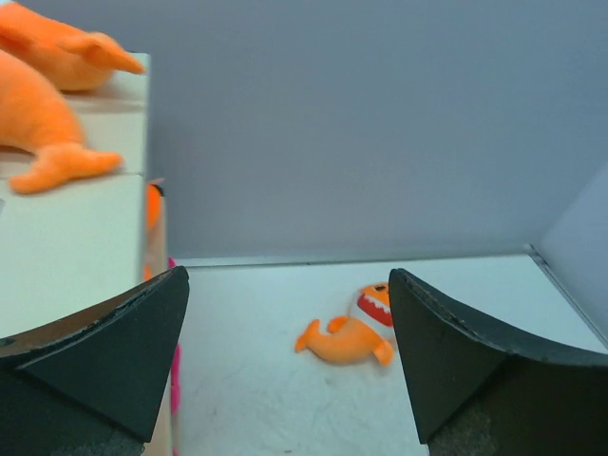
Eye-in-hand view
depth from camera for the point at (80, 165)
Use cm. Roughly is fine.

Somewhere near 24cm.

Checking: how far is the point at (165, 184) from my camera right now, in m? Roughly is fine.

Roughly 0.64m.

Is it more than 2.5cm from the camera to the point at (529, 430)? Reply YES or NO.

YES

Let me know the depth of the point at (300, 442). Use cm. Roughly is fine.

Looks like 56cm.

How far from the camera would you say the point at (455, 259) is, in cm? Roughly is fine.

The camera is 91cm from the point at (455, 259).

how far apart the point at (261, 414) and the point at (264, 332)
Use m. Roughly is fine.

Estimated: 0.15m.

